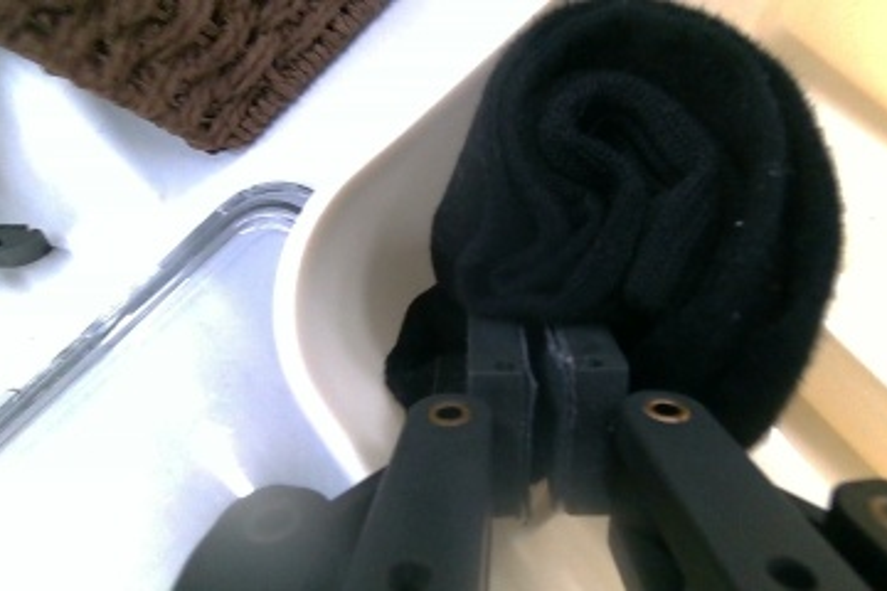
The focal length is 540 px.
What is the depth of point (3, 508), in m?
0.182
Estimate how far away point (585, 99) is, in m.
0.078
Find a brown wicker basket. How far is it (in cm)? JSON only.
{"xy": [203, 65], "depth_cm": 14.5}
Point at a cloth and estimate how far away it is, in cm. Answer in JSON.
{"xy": [639, 213], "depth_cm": 7.4}
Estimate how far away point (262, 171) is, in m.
0.174
